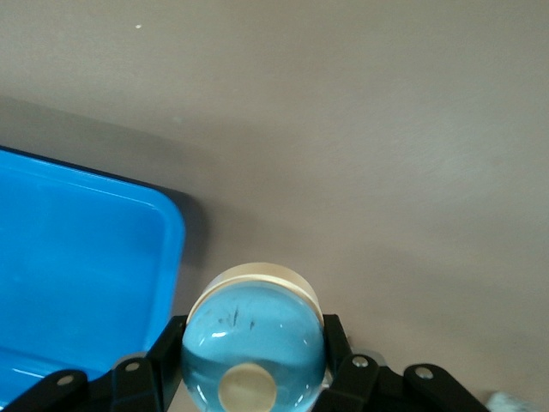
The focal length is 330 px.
[INFO] the point at (214,30) observed depth (cm): 27.6
[INFO] the light blue bell at (253,339) camera distance (cm): 11.9
[INFO] closer to camera (the point at (362,391) vs the point at (468,133)): point at (362,391)
[INFO] depth reading for the point at (382,178) (cm): 29.3
